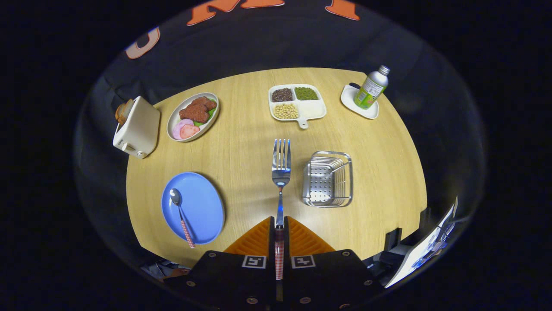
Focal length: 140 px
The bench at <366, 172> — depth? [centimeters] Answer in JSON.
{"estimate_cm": 31.8}
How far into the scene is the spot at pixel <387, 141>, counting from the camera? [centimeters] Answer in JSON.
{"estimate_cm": 34.2}
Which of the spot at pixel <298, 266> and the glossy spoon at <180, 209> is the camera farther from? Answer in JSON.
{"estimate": "glossy spoon at <180, 209>"}
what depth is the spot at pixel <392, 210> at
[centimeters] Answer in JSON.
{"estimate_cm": 28.0}
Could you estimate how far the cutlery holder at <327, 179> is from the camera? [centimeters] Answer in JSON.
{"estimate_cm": 30.4}
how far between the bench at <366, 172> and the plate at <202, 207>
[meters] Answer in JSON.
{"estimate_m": 0.431}
